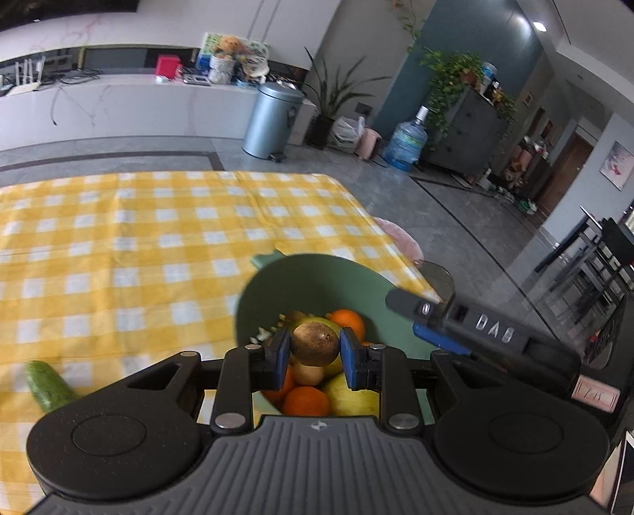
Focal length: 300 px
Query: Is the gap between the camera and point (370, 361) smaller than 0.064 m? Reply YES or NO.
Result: NO
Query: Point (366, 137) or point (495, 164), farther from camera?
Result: point (495, 164)
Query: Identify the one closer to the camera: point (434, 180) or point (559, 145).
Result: point (434, 180)
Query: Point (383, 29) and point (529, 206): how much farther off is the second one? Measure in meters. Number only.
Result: 2.13
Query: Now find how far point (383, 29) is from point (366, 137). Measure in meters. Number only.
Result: 0.89
